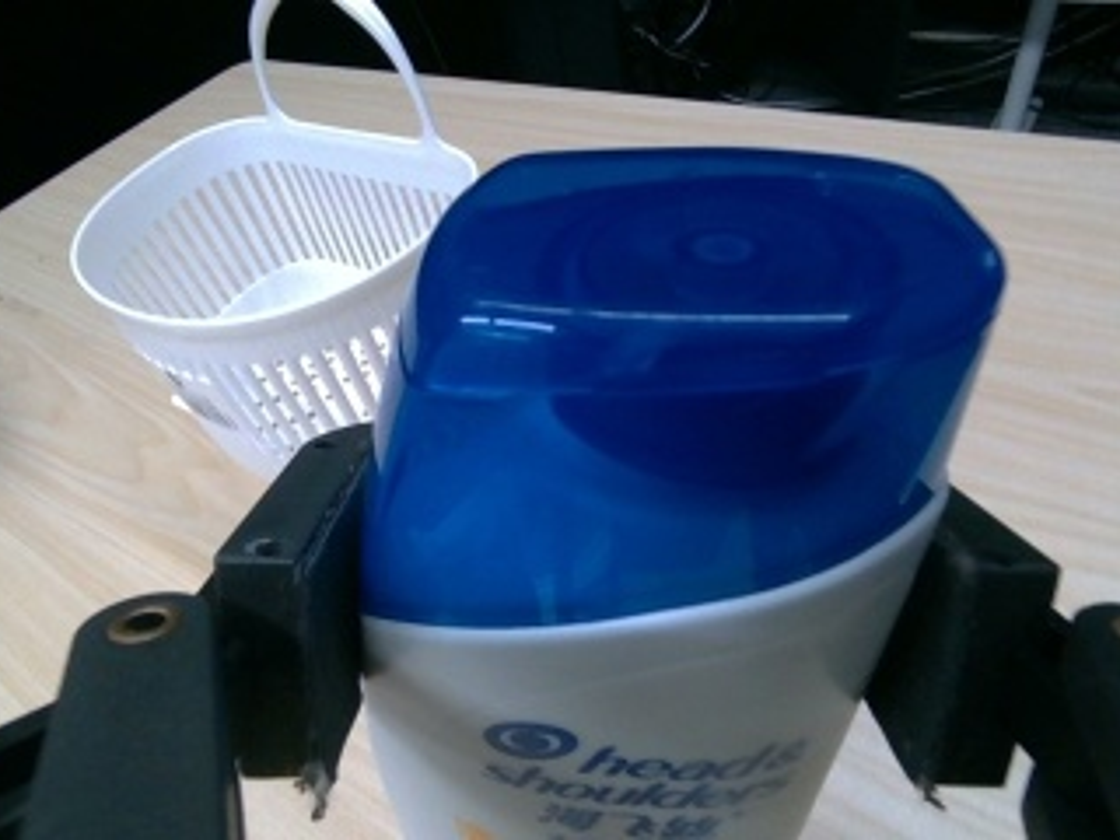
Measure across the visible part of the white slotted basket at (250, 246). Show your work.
Actual size ≈ 12.3 cm
Edge pixels: (163, 369), (438, 136)
Apparent size = √((438 − 163)² + (369 − 136)²) = 360 px
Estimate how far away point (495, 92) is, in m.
0.52
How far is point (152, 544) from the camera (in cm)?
31.0
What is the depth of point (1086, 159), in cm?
34.6
